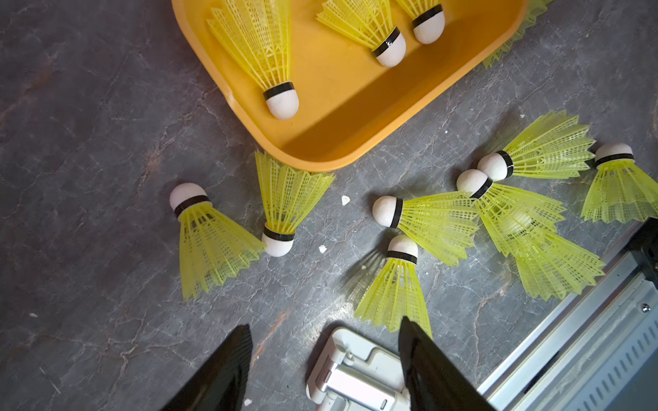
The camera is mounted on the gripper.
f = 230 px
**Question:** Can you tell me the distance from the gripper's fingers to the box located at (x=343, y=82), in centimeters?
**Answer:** 20.1

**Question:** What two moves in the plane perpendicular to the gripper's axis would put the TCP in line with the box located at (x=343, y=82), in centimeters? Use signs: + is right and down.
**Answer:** (1.6, -8.5)

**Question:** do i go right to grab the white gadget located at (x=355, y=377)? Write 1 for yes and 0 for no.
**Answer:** 1

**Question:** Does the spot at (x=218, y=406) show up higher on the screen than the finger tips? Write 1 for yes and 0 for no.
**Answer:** 0

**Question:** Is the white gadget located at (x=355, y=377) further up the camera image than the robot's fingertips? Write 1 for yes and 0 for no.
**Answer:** 0

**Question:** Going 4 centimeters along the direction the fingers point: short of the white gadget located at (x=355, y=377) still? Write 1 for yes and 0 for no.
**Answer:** 1

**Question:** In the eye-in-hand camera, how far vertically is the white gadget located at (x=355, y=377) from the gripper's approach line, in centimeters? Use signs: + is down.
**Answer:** 12.6

